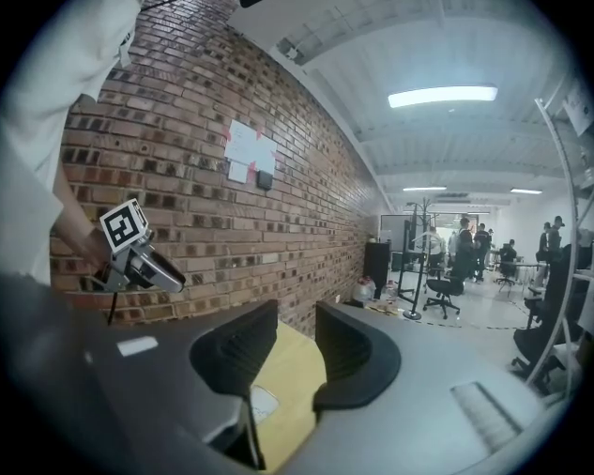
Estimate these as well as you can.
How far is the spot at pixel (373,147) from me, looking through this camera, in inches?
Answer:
Somewhere near 91.7 in.
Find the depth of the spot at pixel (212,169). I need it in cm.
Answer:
Approximately 51.2 cm.
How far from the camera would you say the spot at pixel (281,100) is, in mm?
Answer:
Around 731 mm.
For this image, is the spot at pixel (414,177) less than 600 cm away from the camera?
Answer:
Yes.
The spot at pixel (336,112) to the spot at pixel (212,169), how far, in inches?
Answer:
Estimated: 67.8 in.
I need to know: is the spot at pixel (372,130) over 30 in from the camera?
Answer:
Yes.
